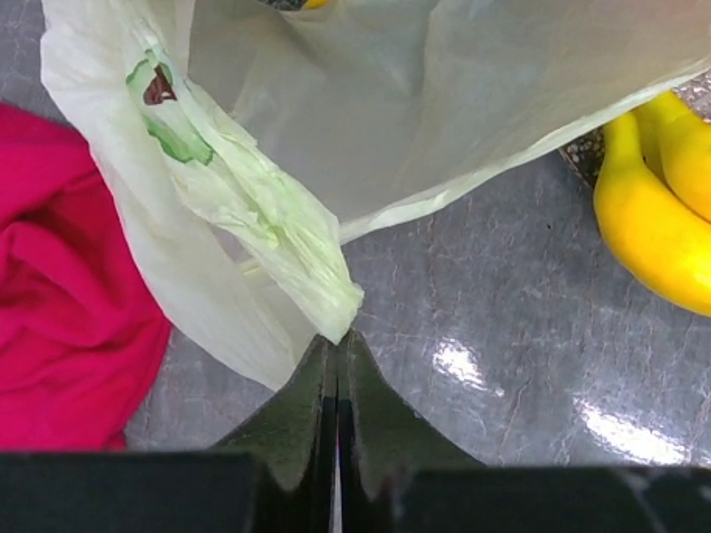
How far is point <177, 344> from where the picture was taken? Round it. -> 15 in
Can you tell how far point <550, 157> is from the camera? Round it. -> 13 in
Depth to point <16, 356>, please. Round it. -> 15 in
